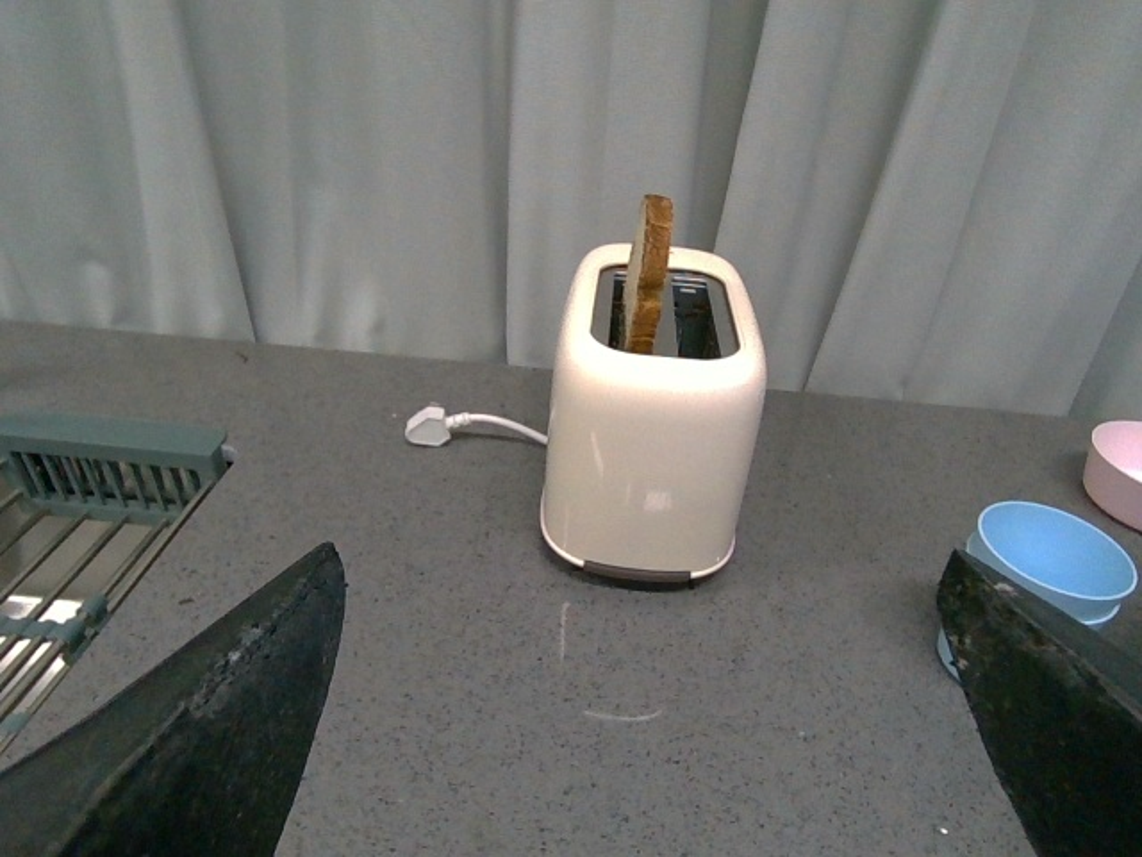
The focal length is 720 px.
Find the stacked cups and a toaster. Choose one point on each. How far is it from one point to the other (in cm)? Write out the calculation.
Stacked cups: pixel (1055, 561), depth ≈ 42.9 cm
Toaster: pixel (653, 429), depth ≈ 40.8 cm
Gap in the image plane ≈ 26.0 cm
Depth gap = 42.9 - 40.8 = 2.1 cm
Total distance = sqrt(gap in the image plane^2 + depth gap^2) = sqrt(26.0^2 + 2.1^2) = 26.1 cm
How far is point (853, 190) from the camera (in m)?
0.618
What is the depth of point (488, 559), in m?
0.499
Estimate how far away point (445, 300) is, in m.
0.715
